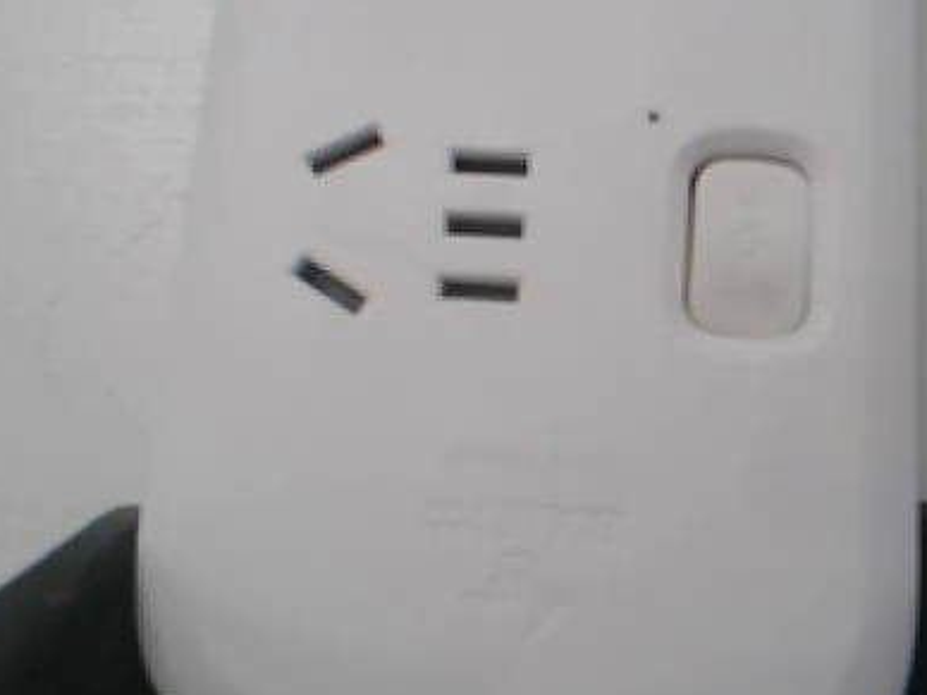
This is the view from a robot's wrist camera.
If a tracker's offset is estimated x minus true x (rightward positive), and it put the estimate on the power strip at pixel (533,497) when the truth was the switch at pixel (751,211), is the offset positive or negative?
Negative

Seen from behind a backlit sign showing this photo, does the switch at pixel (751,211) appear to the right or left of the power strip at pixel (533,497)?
Left

